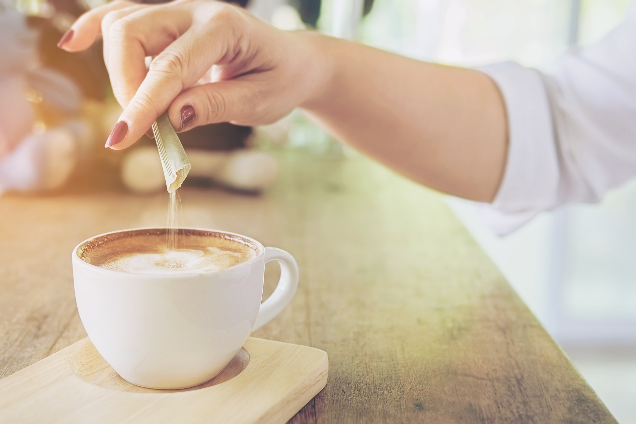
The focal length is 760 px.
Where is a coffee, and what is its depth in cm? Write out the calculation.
Pixel: (163, 257)
Edge pixels: (77, 252), (257, 251)
Span in pixels = √((257 − 77)² + (252 − 251)²) = 180 px
Physical span ≈ 9.4 cm
Depth = focal length × physical span ÷ span in pixels = 760 × 9.4 ÷ 180 = 39.7 cm
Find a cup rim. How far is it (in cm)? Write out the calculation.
Pixel: (178, 275)
Edge pixels: (71, 258), (264, 250)
Span in pixels = √((264 − 71)² + (258 − 250)²) = 193 px
Physical span ≈ 9.4 cm
Depth = focal length × physical span ÷ span in pixels = 760 × 9.4 ÷ 193 = 37.0 cm
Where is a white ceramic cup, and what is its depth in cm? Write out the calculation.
Pixel: (177, 313)
Edge pixels: (84, 327), (292, 296)
Span in pixels = √((292 − 84)² + (327 − 296)²) = 210 px
Physical span ≈ 9.9 cm
Depth = focal length × physical span ÷ span in pixels = 760 × 9.9 ÷ 210 = 35.8 cm
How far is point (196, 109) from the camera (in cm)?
42.3
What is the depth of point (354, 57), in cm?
57.2
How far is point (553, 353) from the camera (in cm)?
44.5
